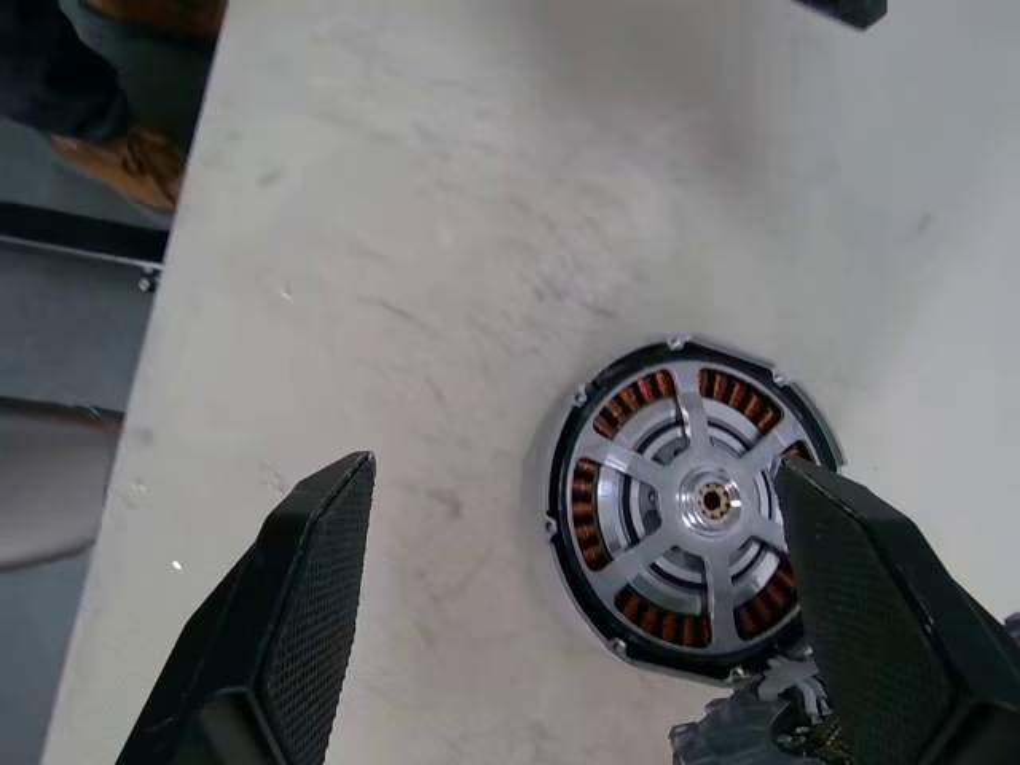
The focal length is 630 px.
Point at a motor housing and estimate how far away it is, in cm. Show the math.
Location: (630, 394)
Opposite edges: (653, 663), (720, 349)
Apparent size = √((720 - 653)² + (663 - 349)²) = 321 px
Actual size ≈ 8.5 cm
Distance from the camera = focal length · actual size / apparent size = 630 · 8.5 / 321 = 16.7 cm
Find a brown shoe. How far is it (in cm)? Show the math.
Location: (137, 160)
Opposite edges: (107, 185), (136, 126)
Apparent size = √((136 - 107)² + (185 - 126)²) = 66 px
Actual size ≈ 8.6 cm
Distance from the camera = focal length · actual size / apparent size = 630 · 8.6 / 66 = 82.1 cm
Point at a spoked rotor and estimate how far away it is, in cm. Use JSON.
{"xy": [700, 498], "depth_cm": 16.5}
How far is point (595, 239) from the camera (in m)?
0.22
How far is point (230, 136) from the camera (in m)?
0.20
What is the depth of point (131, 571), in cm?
15.7
